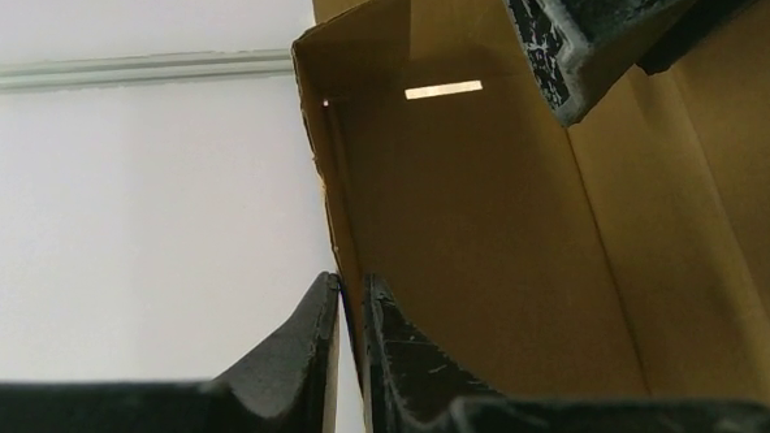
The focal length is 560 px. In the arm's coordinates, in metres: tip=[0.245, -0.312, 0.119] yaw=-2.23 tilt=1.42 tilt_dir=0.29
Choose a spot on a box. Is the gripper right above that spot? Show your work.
Box: at (641, 254)
Spot straight below the gripper: (677, 264)
Gap right in the picture ≈ -0.013 m
Gap up in the picture ≈ -0.001 m
Picture right, in the arm's axes = (cos(yaw), sin(yaw)) = (cos(-2.23), sin(-2.23)) = (-0.612, -0.790)
Picture up, in the arm's axes = (-sin(yaw), cos(yaw)) = (0.790, -0.612)
Move = gap right · picture right + gap up · picture up = -0.013 · (-0.612, -0.790) + (-0.001) · (0.790, -0.612) = (0.007, 0.011) m
New position = tip + move = (0.245, -0.312) + (0.007, 0.011) = (0.252, -0.301) m
Length of the move = √(0.007² + 0.011²) = 0.013 m
Lined up (within 0.02 m)? 0.013 < 0.02, so yes
